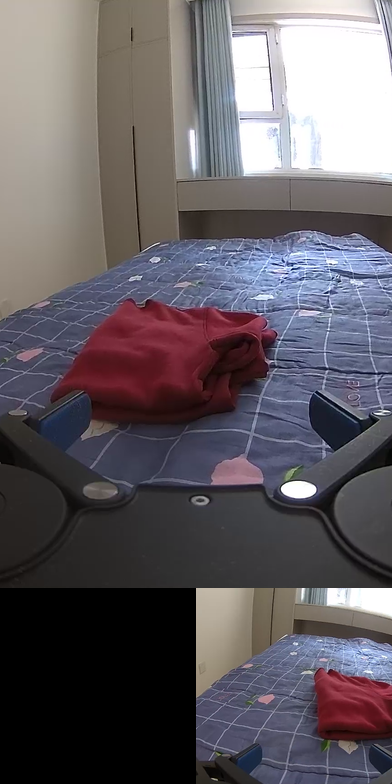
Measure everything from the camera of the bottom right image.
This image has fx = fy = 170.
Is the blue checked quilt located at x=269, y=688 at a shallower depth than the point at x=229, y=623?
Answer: Yes
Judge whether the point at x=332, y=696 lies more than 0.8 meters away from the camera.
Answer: No
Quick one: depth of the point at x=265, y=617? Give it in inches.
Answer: Maybe 76.6 inches.
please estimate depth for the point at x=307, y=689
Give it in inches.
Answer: Somewhere near 19.5 inches.
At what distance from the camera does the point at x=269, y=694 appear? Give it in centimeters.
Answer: 45.5 centimeters or so.
